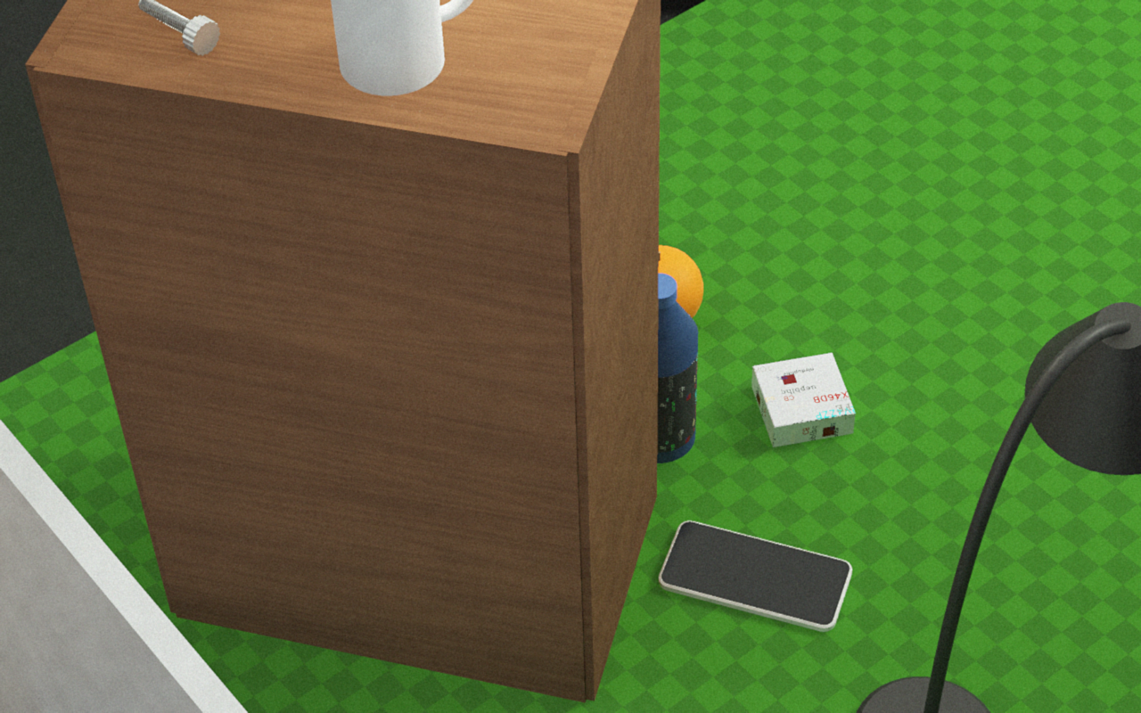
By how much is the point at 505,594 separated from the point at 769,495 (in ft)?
1.07

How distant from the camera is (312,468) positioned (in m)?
1.67

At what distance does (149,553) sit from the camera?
1923 millimetres

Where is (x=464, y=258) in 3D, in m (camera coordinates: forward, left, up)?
(1.458, 0.069, 0.065)

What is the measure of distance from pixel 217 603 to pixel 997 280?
804 millimetres

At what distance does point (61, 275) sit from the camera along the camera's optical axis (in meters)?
3.23

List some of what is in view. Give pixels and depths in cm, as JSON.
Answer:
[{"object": "bolt", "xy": [192, 29], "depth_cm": 142.4}]

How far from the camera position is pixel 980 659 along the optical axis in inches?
71.97

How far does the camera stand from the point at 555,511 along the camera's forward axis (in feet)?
5.35

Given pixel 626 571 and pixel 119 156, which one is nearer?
pixel 119 156

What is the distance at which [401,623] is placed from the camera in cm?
179.4

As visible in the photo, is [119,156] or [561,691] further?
[561,691]

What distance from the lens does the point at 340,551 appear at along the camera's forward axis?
68.59 inches

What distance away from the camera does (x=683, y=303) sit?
2.04m

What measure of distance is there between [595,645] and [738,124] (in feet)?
2.35

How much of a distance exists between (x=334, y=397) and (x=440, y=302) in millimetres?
150

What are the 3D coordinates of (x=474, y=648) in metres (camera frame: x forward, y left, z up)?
(1.793, 0.077, -0.236)
